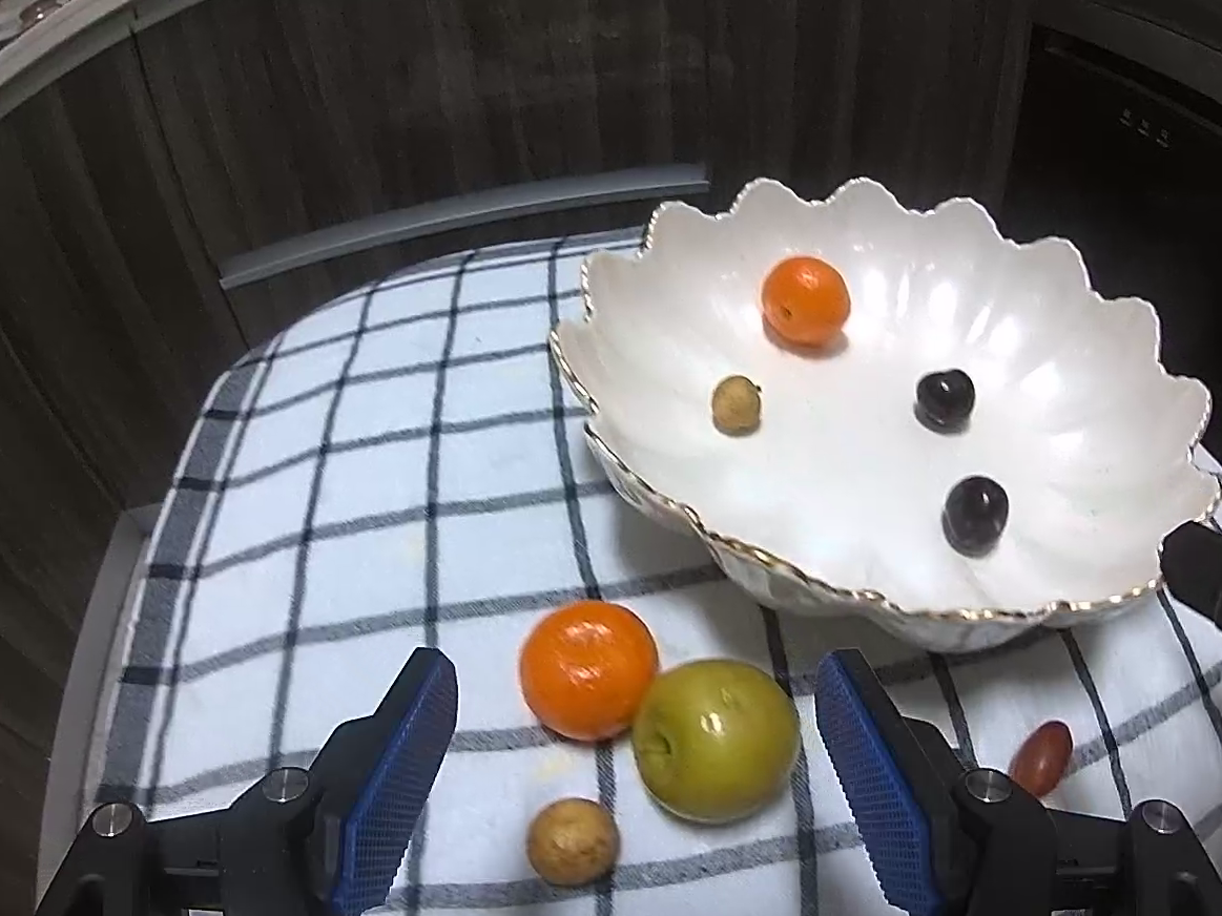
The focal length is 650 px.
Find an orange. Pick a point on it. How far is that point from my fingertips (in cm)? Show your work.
Where the fingertips would meet: at (633, 660), depth ~ 13.1 cm
Orange: at (588, 668), depth ~ 18.7 cm
Forward = object depth - fingertip depth = 18.7 - 13.1 = 5.6 cm
Right of the fingertips ~ -1.3 cm
Down from the fingertips ~ 1.8 cm
Distance = sqrt(forward**2 + right**2 + down**2) = sqrt(5.6**2 + (-1.3)**2 + 1.8**2) = 6.0 cm
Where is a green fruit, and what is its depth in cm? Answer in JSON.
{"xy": [713, 753], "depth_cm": 15.8}
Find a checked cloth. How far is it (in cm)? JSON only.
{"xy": [390, 451], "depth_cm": 29.7}
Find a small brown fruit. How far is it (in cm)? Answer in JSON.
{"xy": [573, 841], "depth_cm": 16.0}
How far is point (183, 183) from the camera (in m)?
0.526
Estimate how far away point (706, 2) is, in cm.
51.7
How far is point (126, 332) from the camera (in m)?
0.627
